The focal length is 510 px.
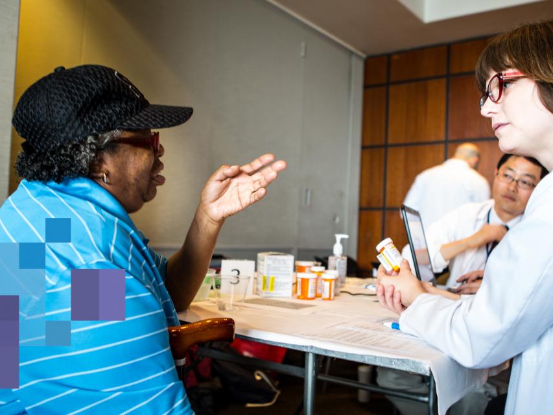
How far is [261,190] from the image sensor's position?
4.90ft

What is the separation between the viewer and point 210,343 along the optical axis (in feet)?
9.99

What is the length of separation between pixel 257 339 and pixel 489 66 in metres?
0.91

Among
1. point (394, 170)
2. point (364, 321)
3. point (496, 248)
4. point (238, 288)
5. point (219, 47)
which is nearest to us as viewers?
point (496, 248)

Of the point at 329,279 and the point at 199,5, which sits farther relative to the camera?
the point at 199,5

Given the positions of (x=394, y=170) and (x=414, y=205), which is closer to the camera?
(x=414, y=205)

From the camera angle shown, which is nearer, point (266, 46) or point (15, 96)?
point (15, 96)

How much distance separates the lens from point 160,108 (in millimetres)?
1186

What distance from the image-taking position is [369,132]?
22.2 feet

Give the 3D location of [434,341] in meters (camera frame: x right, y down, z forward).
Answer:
(0.36, 0.30, 1.14)

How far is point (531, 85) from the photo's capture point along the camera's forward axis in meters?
1.11

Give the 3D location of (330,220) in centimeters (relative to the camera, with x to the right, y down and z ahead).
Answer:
(66, 16, 622)

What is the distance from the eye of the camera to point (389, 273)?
1556mm

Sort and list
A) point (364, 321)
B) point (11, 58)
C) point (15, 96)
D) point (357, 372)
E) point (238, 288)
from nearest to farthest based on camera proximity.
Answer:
point (364, 321) → point (238, 288) → point (11, 58) → point (15, 96) → point (357, 372)

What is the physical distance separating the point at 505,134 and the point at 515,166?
1630mm

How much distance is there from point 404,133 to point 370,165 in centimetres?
61

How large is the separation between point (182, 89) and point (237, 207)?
3036 millimetres

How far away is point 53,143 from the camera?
3.50 ft

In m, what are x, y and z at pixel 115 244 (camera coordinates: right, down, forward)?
(-0.31, 0.07, 1.00)

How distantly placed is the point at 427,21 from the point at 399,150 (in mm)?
1609

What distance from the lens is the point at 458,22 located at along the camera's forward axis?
217 inches

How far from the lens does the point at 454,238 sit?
288cm

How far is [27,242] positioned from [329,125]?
5.46 meters
